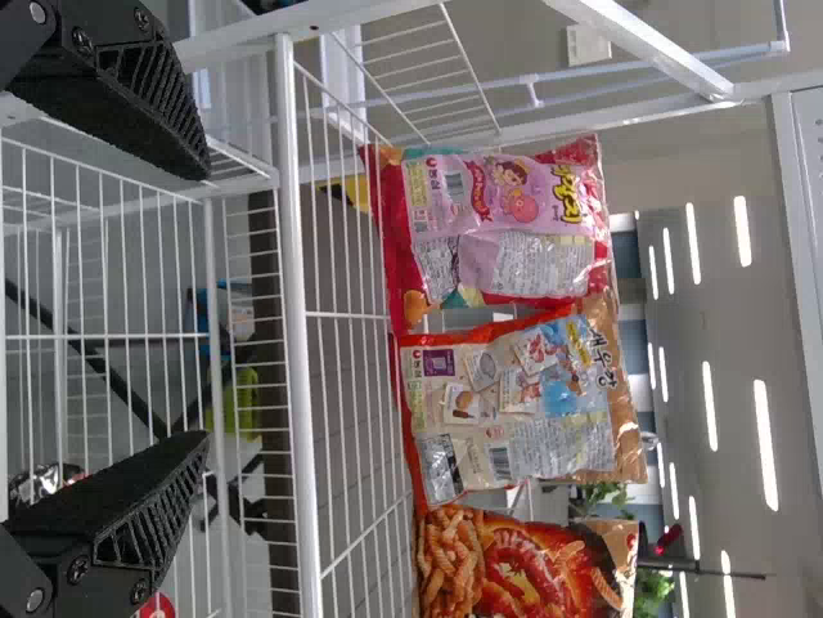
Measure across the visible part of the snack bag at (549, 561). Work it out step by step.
True size ≈ 19.8 cm
Endpoints: (417, 561), (635, 561)
Size in the image = 635 - 417 = 218 px
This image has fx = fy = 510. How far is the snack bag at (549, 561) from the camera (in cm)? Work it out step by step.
Depth = focal length × true size / size in the image = 510 × 19.8 / 218 = 46.3 cm
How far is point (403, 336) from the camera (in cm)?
47.3
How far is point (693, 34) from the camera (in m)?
1.353
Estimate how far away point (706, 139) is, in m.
1.360
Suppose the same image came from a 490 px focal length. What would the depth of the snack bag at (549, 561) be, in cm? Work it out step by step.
Depth = focal length × true size / size in the image = 490 × 19.8 / 218 = 44.5 cm
